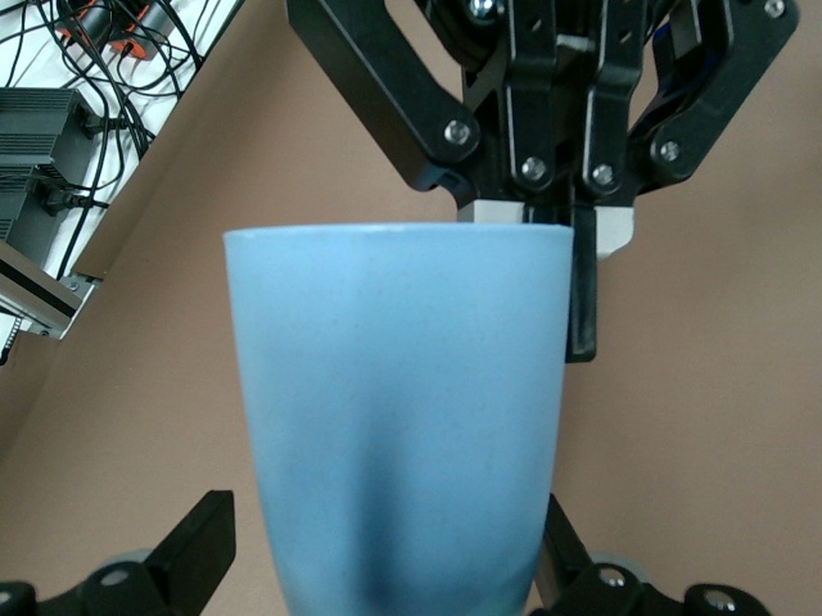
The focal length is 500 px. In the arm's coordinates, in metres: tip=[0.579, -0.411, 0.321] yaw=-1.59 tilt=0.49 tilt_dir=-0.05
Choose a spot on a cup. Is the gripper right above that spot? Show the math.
Cup: at (401, 347)
Where the gripper would land: (383, 501)
Gap right in the picture: about 0.008 m
Gap up in the picture: about 0.018 m
Picture right, in the arm's axes = (cos(yaw), sin(yaw)) = (cos(-1.59), sin(-1.59)) = (-0.019, -1.000)
Picture up, in the arm's axes = (-sin(yaw), cos(yaw)) = (1.000, -0.019)
Move = gap right * picture right + gap up * picture up = 0.008 * (-0.019, -1.000) + 0.018 * (1.000, -0.019) = (0.018, -0.008) m
New position = tip + move = (0.579, -0.411) + (0.018, -0.008) = (0.597, -0.419) m
Length of the move = sqrt(0.018^2 + (-0.008)^2) = 0.01970 m
Lined up (within 0.02 m)? 0.01970 < 0.02, so yes
